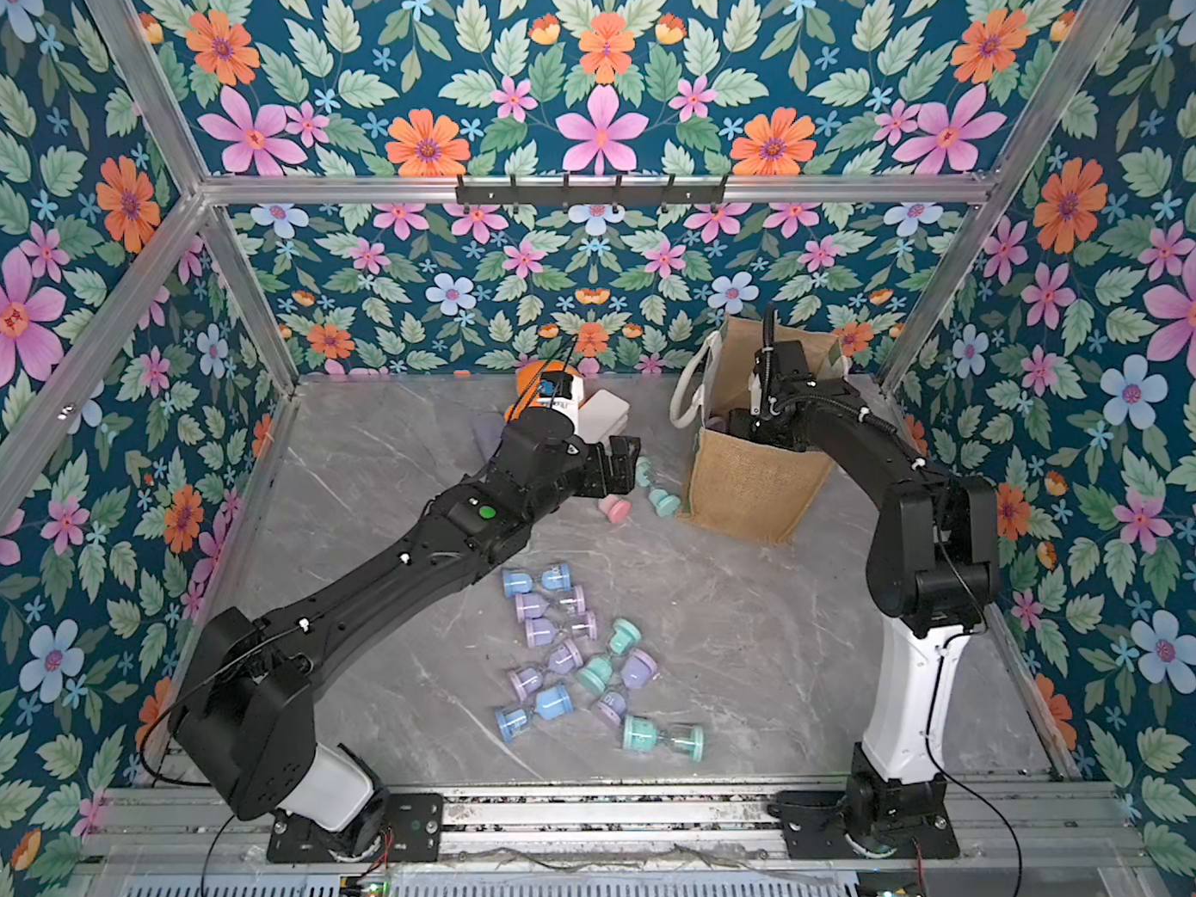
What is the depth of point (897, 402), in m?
1.253
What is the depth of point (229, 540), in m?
1.063
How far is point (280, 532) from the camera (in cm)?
101.7
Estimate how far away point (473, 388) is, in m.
1.229
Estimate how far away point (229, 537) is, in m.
1.066
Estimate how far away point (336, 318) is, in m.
1.156
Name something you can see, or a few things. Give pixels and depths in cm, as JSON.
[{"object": "teal hourglass", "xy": [625, 634], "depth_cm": 88.3}, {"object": "purple hourglass", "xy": [526, 680], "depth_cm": 83.2}, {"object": "blue hourglass", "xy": [501, 714], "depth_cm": 80.7}]
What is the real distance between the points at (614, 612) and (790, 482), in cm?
31.5
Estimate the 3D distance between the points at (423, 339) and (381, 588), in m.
0.773
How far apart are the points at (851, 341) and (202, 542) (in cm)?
119.8
